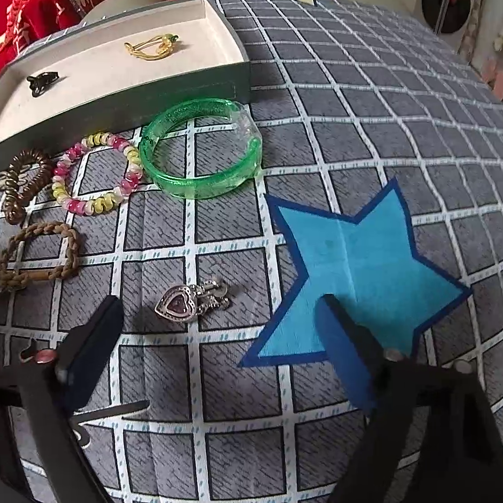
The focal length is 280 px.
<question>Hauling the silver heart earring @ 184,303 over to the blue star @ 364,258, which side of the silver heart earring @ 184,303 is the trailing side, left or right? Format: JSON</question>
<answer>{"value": "left"}</answer>
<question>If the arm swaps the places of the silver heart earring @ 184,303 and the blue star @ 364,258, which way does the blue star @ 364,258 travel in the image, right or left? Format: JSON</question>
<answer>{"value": "left"}</answer>
